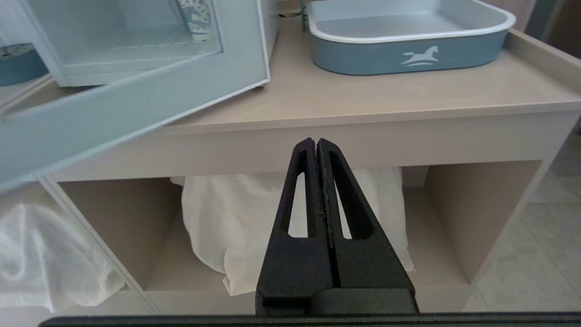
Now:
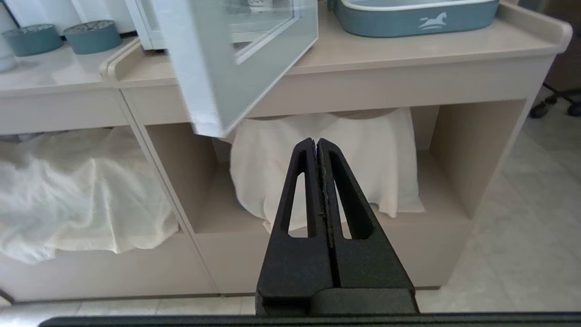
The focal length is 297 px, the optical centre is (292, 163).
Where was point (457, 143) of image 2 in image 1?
[455, 188]
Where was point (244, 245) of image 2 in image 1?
[203, 303]
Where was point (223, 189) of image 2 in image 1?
[184, 231]
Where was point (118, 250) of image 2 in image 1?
[53, 308]
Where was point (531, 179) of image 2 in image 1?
[540, 211]
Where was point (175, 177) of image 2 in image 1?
[113, 232]
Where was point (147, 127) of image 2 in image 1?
[61, 183]
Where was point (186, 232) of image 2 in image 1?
[134, 289]
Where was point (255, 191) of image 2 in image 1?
[214, 244]
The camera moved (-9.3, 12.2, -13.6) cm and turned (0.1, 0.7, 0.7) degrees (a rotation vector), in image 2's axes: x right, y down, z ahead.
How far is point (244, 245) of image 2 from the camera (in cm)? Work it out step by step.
In image 1: (203, 303)
Lens distortion: small
With the camera's turn undone = (203, 303) rotated by (-0.1, -0.7, -0.7) degrees = (201, 305)
Shift in y = 305 - 245 = 60 px
Pixels from centre = 305 - 163 = 142 px
Depth = (focal length * move down - pixels from centre * move ahead) / shift = (297 * 12.2 - 142 * (-13.6)) / 60 = (3623.4 - (-1931.2)) / 60 = 5554.6 / 60 = 92.6 cm
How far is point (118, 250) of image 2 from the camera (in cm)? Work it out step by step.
In image 1: (53, 308)
Lens distortion: small
With the camera's turn undone = (53, 308) rotated by (-0.1, -0.7, -0.7) degrees = (49, 313)
Shift in x = 49 - 118 = -69 px
Pixels from centre = 49 - 292 = -243 px
Depth = (focal length * move right - pixels from centre * move ahead) / shift = (297 * (-9.3) - (-243) * (-13.6)) / (-69) = (-2762.1 - 3304.8) / (-69) = -6066.9 / (-69) = 87.9 cm
